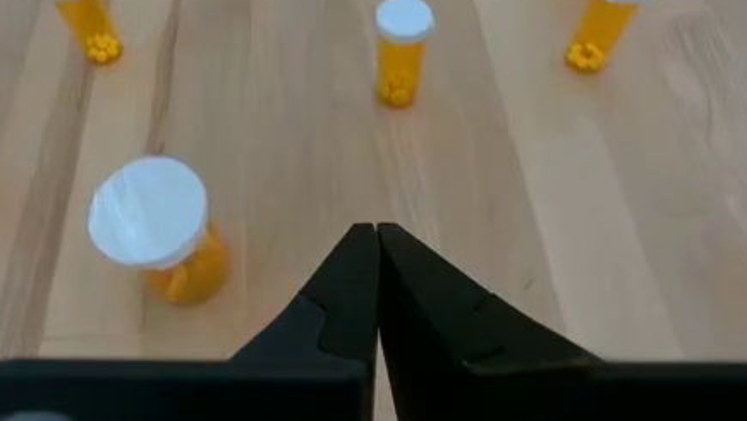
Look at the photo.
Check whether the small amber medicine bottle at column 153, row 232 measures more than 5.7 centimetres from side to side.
no
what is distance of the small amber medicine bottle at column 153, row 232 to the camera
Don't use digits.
twenty centimetres
